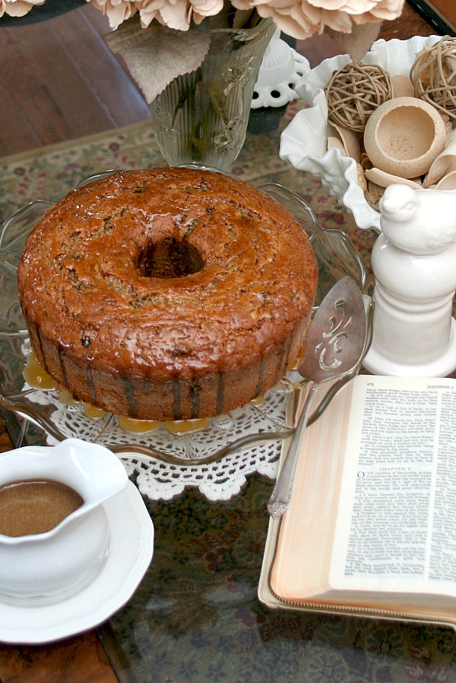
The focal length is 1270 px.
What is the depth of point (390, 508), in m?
1.095
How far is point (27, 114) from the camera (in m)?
1.462
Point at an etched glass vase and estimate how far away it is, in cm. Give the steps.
Position in the image: (211, 101)
Opposite edges: (175, 165), (261, 19)
Apparent size = √((261 − 175)² + (165 − 19)²) = 169 px
Actual size ≈ 16.7 cm
Depth = focal length × actual size ÷ apparent size = 1270 × 16.7 ÷ 169 = 125.5 cm
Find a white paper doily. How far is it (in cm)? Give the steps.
Position in the image: (185, 447)
Opposite edges: (18, 410), (278, 451)
Apparent size = √((278 − 18)² + (451 − 410)²) = 263 px
Actual size ≈ 23.7 cm
Depth = focal length × actual size ÷ apparent size = 1270 × 23.7 ÷ 263 = 114.4 cm
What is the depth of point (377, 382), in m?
1.193
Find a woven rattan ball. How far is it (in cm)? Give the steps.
Position in the image: (356, 94)
Opposite edges: (330, 122), (381, 67)
Apparent size = √((381 − 330)² + (122 − 67)²) = 75 px
Actual size ≈ 7.5 cm
Depth = focal length × actual size ÷ apparent size = 1270 × 7.5 ÷ 75 = 127.0 cm
